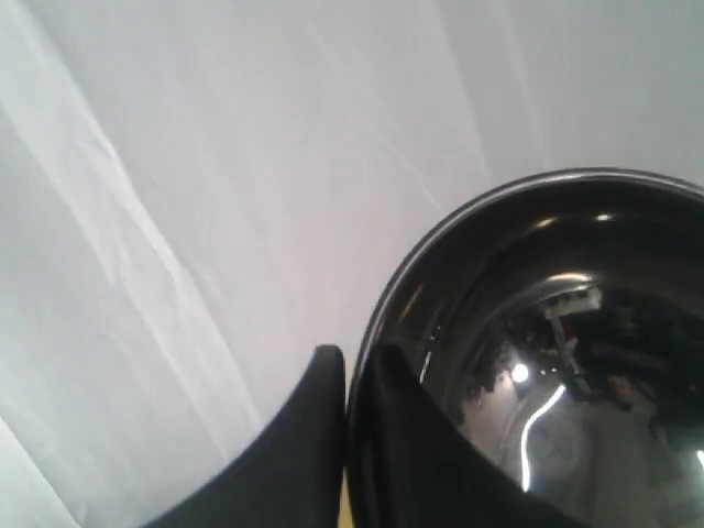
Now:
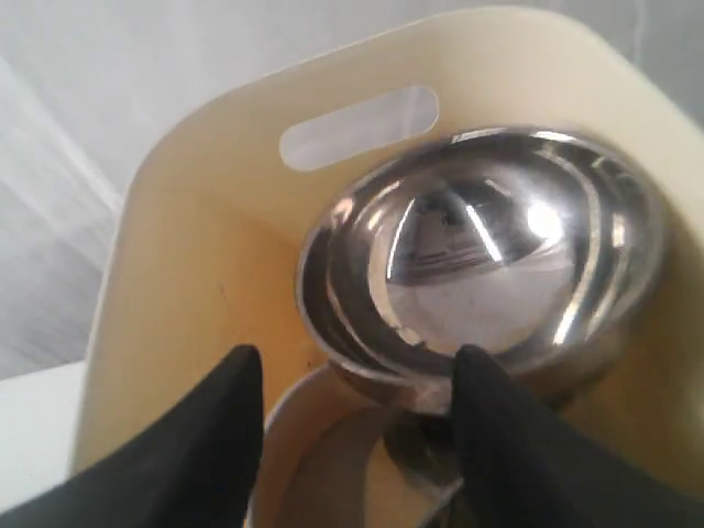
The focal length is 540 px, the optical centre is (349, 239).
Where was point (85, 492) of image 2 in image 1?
on the gripper
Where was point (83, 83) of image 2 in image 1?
[270, 369]
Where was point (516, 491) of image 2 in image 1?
on the gripper
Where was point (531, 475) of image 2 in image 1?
on the gripper
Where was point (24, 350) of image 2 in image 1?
out of view
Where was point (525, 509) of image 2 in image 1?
on the gripper
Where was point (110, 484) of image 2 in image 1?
on the gripper
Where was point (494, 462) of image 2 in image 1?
on the gripper
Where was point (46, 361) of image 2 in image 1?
out of view
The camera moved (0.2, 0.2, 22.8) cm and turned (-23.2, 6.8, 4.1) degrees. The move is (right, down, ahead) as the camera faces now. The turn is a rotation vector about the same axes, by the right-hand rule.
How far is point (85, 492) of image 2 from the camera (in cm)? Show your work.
Same point in image 1: it moves with the camera, so can't triangulate
Depth by eye ≈ 6.5 cm
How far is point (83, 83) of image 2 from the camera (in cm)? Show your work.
Same point in image 1: (270, 369)
Lens distortion: small
Without the rotation = (270, 369) rotated by (23.2, -6.8, -4.1) degrees = (206, 155)
Disparity in x = 206 − 83 = 123 px
Pixels from centre = 206 − 349 = -143 px
Depth = (focal length × move right − pixels from centre × move ahead) ÷ disparity = (540 × 0.2 − (-143) × 22.8) ÷ 123 = (108 − (-3260.4)) ÷ 123 = 3368.4 ÷ 123 = 27.4 cm
